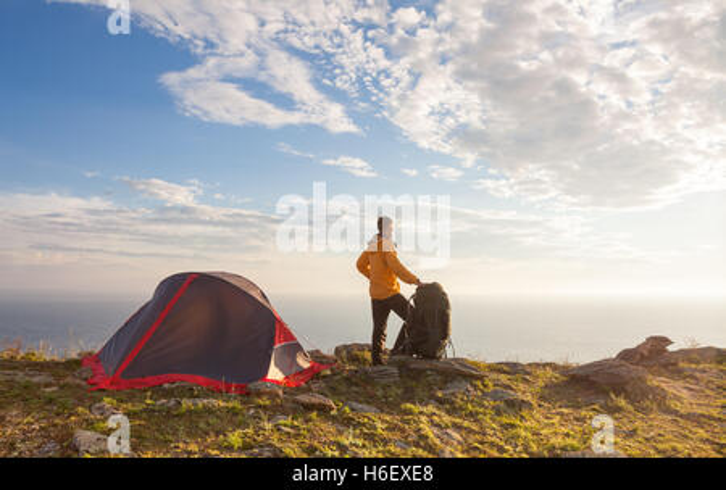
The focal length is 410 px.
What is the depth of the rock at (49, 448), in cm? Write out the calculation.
Edges: (35, 452), (60, 450)
True span ≈ 29.6 cm
Span in pixels = √((60 - 35)² + (452 - 450)²) = 25 px
Distance from the camera = focal length · true span / span in pixels = 410 · 29.6 / 25 = 485.4 cm
